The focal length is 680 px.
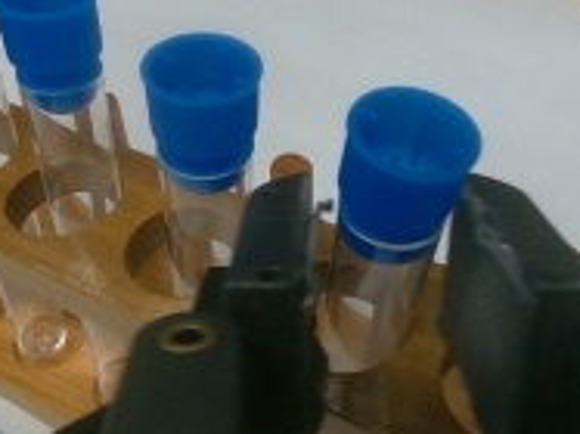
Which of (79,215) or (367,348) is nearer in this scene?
(367,348)

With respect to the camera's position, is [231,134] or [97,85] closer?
[231,134]

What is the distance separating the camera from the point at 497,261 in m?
0.076

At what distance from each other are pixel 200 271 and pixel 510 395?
1.86 inches

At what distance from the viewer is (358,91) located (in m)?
0.296

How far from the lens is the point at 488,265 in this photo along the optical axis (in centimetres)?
7.8

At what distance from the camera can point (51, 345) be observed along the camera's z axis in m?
0.187

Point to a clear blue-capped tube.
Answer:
(389, 237)

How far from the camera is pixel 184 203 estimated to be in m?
0.093

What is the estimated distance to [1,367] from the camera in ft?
0.630

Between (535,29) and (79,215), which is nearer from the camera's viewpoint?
(79,215)

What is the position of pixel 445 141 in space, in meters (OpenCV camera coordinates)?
(0.017, -0.008, 0.074)

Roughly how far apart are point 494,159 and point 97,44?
0.611ft

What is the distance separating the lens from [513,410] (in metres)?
0.073

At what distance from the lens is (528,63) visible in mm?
305

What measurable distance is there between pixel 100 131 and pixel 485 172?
0.173 metres

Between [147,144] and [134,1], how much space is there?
0.124m

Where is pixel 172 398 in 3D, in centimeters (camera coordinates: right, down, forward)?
(-1.1, 1.6, 6.1)
